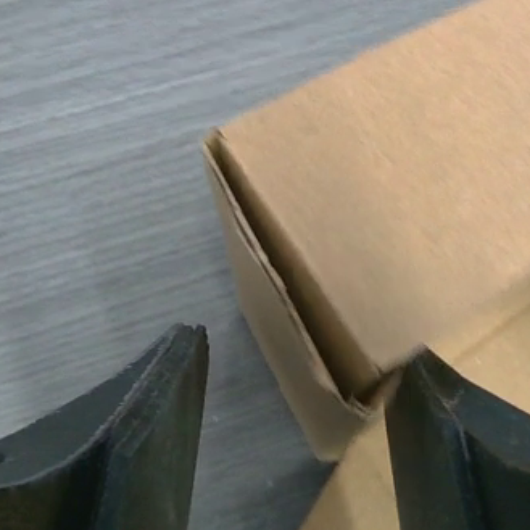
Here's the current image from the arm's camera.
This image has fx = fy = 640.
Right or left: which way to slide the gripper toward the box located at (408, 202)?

right

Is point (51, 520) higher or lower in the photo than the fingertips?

lower

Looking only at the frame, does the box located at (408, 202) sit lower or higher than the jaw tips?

higher

